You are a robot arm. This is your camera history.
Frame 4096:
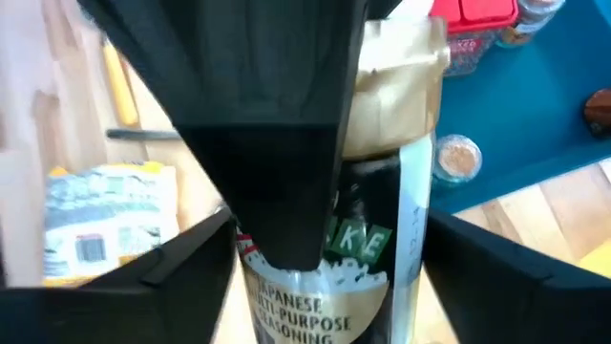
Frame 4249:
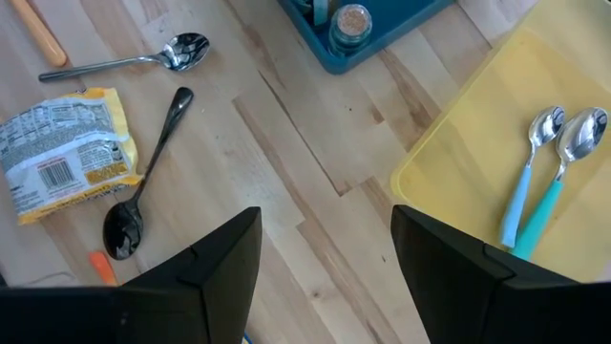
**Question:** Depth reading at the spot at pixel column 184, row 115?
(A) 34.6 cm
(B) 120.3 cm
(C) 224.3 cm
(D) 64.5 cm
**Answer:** A

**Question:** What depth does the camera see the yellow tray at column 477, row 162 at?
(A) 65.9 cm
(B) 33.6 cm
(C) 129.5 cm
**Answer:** B

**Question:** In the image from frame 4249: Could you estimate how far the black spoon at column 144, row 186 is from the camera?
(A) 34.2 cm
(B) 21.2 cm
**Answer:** A

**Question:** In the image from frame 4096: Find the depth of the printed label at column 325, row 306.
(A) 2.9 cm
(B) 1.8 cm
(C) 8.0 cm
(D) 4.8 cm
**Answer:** C

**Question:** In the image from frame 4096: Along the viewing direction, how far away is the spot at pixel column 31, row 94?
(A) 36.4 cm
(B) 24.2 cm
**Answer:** A

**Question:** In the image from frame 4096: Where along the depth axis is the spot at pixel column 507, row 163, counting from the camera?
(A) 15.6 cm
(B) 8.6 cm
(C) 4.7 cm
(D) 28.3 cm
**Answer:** D

